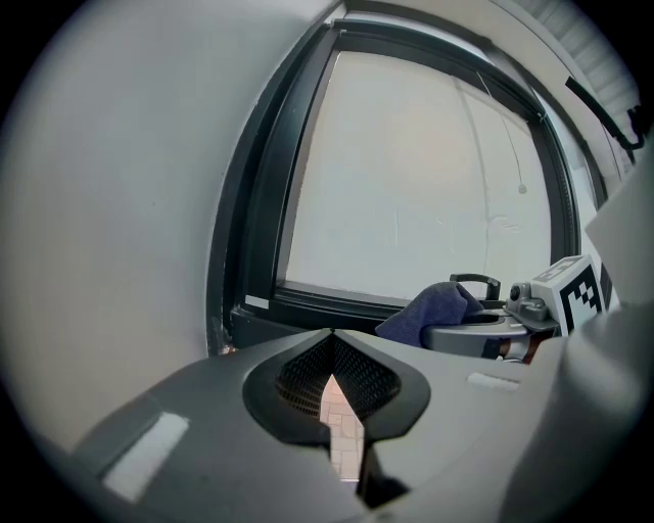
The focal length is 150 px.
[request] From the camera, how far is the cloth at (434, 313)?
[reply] 13.7 centimetres
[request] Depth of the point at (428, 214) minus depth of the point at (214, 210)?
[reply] 7.5 centimetres
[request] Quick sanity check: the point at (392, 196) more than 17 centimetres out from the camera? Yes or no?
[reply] Yes
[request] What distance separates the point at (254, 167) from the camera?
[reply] 19.3 centimetres
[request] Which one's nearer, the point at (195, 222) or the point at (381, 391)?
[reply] The point at (381, 391)
